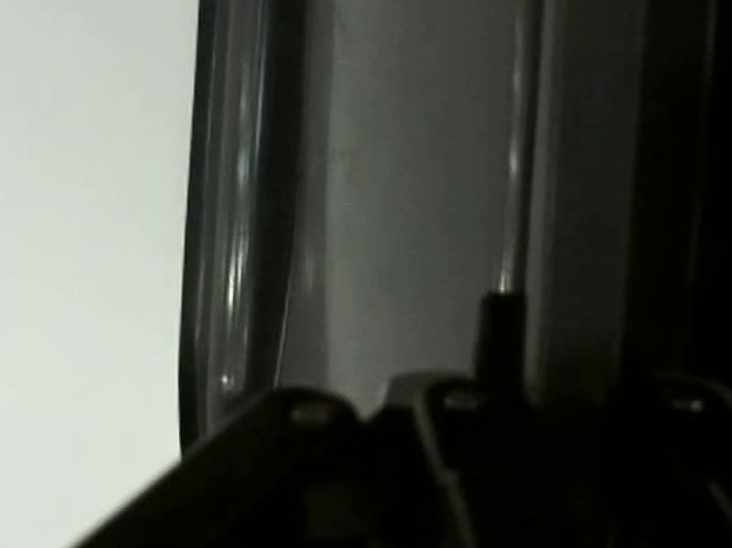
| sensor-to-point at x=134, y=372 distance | 72 centimeters. |
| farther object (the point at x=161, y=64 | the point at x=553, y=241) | The point at x=161, y=64. |
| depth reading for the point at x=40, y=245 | 69 centimeters. |
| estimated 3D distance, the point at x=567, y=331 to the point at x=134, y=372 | 63 centimeters. |
